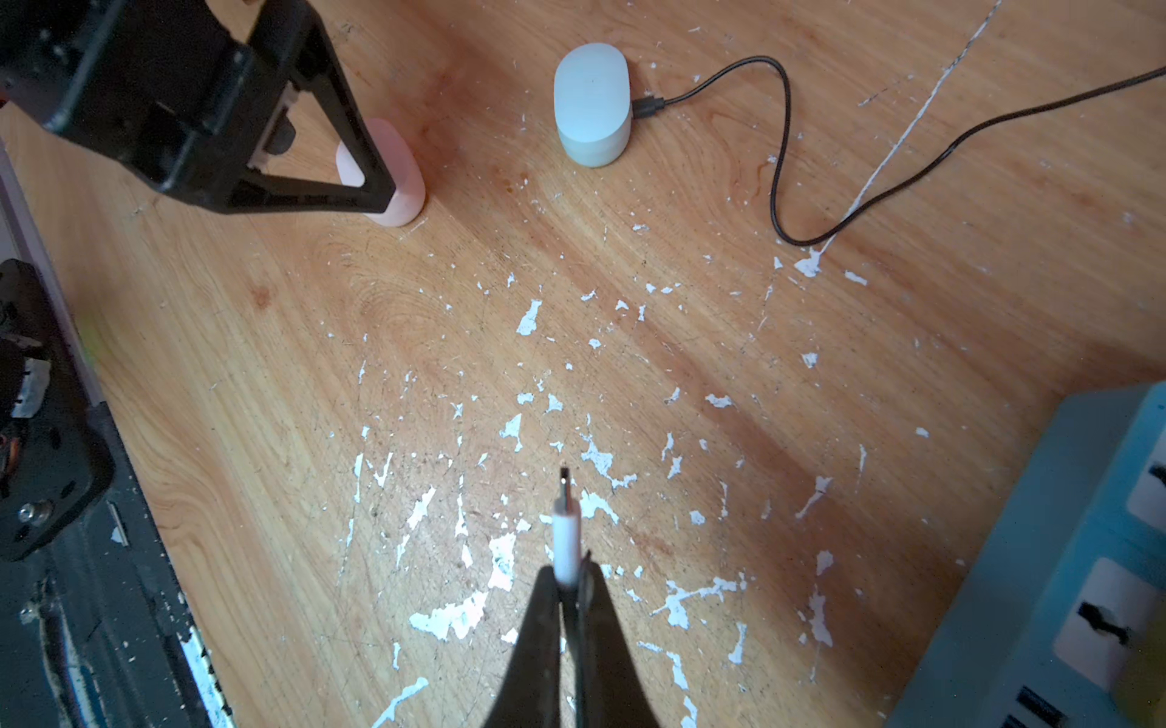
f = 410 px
[INFO] the pale blue-white case est. width: 4.0 cm
[INFO] the pale blue-white case distance from lens: 21.3 cm
